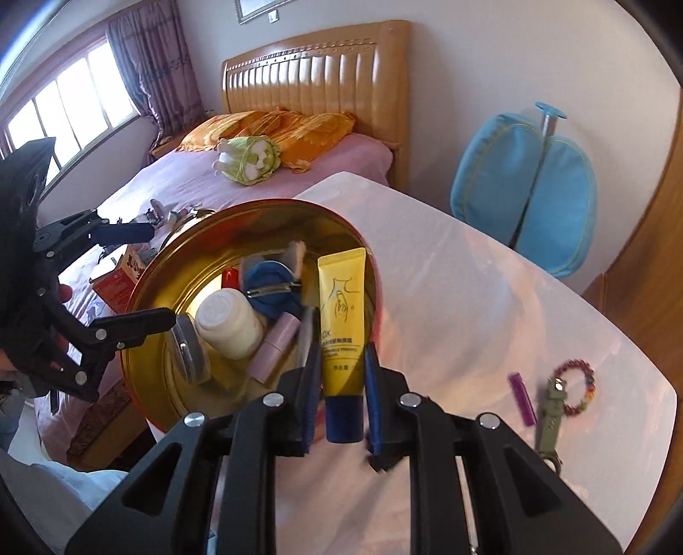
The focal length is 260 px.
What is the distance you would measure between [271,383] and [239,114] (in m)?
1.918

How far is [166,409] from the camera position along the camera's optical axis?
19.7 cm

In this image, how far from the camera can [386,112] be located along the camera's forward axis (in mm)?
925

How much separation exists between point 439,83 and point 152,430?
1273 millimetres

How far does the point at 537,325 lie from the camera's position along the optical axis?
9.63 inches

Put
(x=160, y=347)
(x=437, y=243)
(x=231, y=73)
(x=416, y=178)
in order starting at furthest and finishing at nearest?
(x=231, y=73), (x=416, y=178), (x=437, y=243), (x=160, y=347)

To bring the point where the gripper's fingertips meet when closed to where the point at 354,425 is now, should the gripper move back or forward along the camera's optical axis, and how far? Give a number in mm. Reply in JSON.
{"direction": "back", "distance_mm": 23}

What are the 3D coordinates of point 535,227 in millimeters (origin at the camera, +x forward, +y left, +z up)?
(567, -524, 158)

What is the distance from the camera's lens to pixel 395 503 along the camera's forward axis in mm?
161

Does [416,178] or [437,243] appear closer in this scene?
[437,243]

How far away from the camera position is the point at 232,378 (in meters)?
0.244

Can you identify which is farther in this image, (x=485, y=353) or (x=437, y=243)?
(x=437, y=243)

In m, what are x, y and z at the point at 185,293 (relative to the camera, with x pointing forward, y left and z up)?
(0.303, 0.213, -0.012)

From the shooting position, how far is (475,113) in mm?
764

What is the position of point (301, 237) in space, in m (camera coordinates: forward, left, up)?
(0.314, 0.053, 0.058)

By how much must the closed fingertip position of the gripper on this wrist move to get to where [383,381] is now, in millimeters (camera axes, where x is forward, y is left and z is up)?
(-40, -13, 2)

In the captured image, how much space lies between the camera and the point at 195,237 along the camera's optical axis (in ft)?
0.941

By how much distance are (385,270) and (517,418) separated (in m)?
0.227

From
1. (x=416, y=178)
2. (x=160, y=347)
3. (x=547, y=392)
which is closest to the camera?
(x=547, y=392)

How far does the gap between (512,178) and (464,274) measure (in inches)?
18.22

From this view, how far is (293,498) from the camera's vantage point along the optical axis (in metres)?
0.169

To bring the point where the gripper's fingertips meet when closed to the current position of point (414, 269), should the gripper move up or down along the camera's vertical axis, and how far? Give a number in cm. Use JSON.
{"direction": "up", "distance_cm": 5.5}

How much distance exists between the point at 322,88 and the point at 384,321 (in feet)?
4.295

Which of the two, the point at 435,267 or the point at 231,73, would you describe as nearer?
the point at 435,267

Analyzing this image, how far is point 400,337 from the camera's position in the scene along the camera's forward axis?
25.9cm

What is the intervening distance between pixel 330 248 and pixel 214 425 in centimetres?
25.2

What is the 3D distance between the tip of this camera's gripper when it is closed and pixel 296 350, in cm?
13.6
